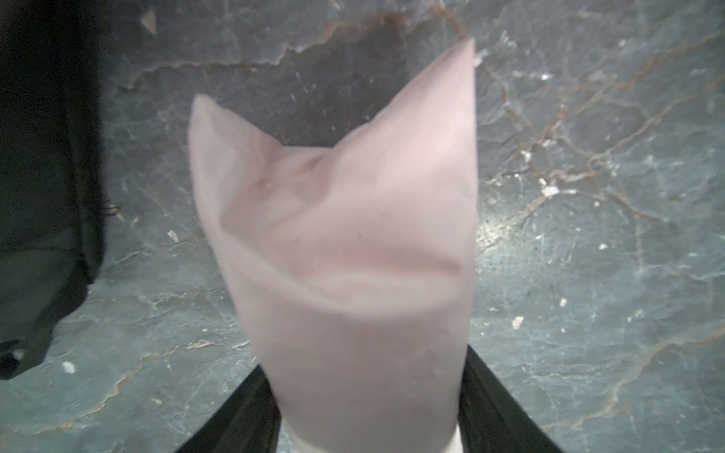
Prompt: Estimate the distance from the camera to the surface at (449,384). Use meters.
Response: It's 0.08 m away.

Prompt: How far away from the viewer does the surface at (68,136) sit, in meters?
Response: Around 0.08 m.

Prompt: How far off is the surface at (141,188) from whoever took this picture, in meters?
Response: Around 0.09 m.

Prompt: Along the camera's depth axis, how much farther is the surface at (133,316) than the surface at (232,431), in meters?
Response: Around 0.05 m, I think.

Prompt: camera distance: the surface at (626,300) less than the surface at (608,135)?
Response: no

